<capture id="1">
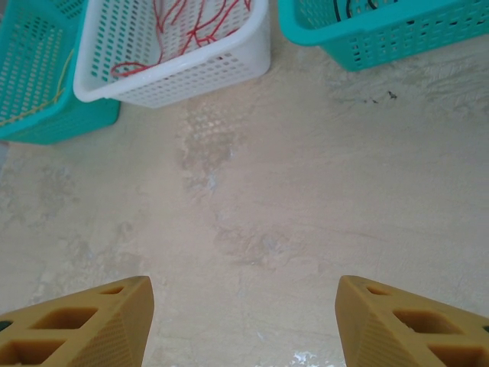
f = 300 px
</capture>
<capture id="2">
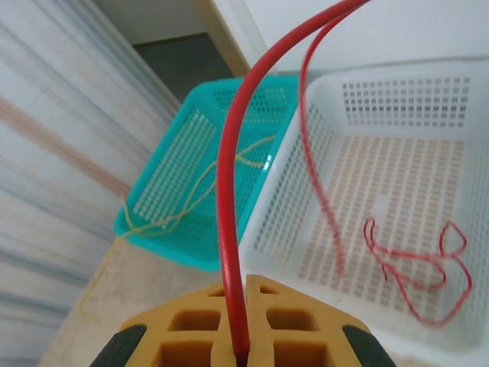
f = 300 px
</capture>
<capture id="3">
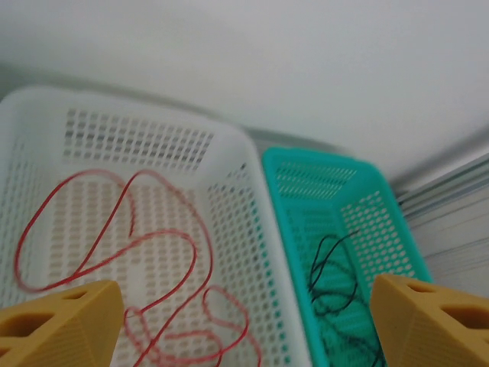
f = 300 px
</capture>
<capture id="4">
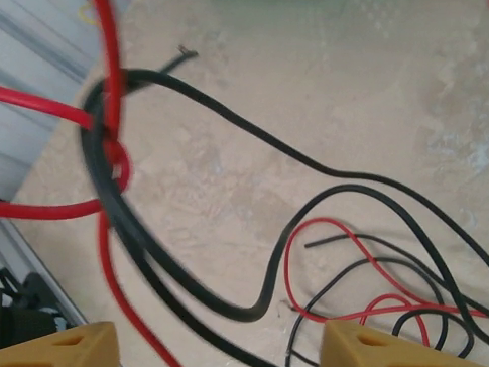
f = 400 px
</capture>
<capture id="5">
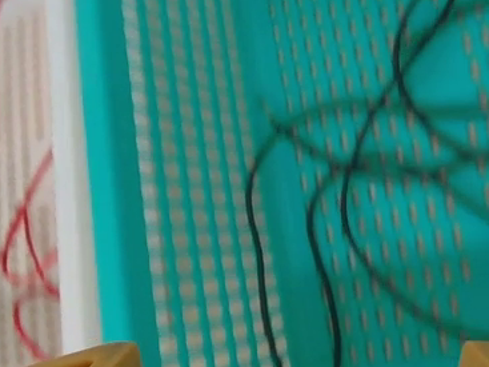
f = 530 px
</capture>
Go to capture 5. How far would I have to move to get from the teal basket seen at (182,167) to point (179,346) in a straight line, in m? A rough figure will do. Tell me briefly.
roughly 0.08 metres

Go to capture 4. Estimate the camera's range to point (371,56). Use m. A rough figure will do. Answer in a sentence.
Point (371,56) sits about 0.36 metres away.

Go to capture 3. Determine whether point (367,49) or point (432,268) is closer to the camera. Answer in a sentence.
Point (367,49) is the nearer one.

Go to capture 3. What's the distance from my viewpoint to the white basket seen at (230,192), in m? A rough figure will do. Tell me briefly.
Looks like 0.39 metres.

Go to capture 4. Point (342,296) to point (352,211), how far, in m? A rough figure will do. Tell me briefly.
About 0.07 metres, straight-line.

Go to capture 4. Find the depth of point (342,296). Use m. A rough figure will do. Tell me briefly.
0.29 metres or so.

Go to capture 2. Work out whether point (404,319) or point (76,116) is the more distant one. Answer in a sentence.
Point (76,116) sits farther back.

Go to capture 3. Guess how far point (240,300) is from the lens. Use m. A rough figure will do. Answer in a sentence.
It's roughly 0.34 metres from the lens.

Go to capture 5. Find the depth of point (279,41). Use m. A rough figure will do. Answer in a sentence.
I'd say 0.30 metres.

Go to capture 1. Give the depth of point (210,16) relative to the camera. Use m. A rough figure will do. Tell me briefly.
Roughly 0.44 metres from the viewpoint.

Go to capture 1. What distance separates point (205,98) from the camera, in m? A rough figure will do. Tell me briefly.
Roughly 0.41 metres from the viewpoint.

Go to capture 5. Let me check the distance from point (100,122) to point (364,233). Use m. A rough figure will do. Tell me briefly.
About 0.14 metres, straight-line.

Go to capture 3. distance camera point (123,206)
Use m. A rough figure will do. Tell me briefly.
Looks like 0.37 metres.

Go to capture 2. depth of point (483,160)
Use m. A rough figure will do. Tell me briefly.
0.37 metres or so.

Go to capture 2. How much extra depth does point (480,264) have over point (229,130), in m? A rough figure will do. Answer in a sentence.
Depth difference is 0.23 metres.

